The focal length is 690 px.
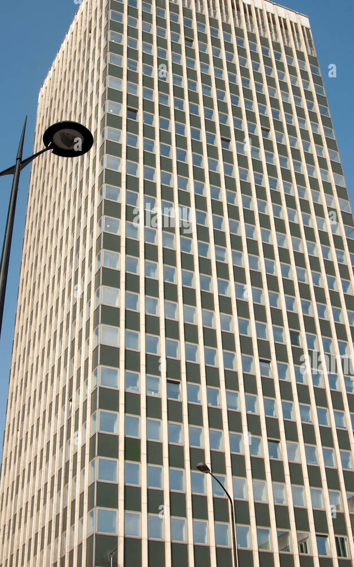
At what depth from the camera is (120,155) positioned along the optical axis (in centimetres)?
5975

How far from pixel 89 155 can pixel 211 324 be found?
20260 millimetres

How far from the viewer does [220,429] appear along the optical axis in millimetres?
51062

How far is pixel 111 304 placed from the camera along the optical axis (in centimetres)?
5171

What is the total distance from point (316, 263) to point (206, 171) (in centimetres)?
1369

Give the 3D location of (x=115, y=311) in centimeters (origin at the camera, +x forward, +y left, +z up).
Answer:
(5156, 462, -209)

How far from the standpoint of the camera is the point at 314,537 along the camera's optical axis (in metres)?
50.3

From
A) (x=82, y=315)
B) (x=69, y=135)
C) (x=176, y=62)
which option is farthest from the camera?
(x=176, y=62)

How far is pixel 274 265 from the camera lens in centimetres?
6285

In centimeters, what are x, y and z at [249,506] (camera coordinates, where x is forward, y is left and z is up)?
(4896, -503, -1546)

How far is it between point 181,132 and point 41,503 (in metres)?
35.2

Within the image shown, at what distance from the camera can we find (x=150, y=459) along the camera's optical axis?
4690 centimetres

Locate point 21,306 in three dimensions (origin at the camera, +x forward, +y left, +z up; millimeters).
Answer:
(76811, 17349, -2507)

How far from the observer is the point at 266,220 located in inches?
2577

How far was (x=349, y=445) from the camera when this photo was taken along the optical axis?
56159 millimetres

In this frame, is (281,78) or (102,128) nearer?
(102,128)

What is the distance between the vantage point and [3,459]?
70278 mm

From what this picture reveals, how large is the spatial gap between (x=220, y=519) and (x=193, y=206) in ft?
87.7

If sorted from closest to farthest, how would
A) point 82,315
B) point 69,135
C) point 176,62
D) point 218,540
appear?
point 69,135
point 218,540
point 82,315
point 176,62

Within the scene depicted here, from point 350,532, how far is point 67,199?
1514 inches

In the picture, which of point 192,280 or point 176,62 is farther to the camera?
point 176,62

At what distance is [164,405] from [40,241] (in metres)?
30.8

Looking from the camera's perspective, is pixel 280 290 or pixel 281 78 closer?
pixel 280 290
